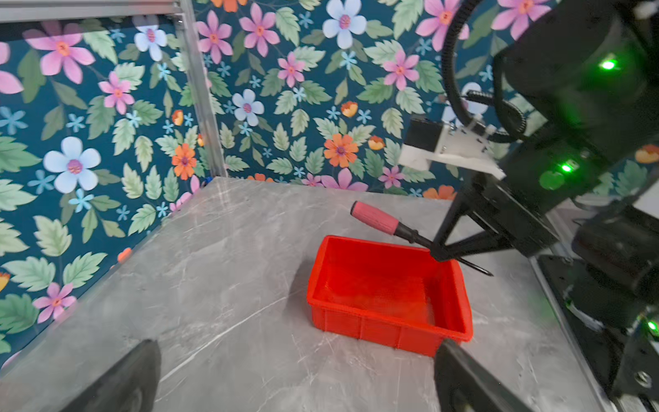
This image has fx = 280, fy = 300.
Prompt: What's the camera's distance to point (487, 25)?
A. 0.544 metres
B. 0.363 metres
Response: A

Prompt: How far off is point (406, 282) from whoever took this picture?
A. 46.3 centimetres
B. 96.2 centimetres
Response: A

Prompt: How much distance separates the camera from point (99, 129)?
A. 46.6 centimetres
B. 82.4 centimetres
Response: A

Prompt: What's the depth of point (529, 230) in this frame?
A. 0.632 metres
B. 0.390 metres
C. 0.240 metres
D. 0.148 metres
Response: C

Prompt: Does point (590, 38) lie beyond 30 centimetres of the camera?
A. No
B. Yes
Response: A

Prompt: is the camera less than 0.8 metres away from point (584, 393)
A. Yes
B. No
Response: A

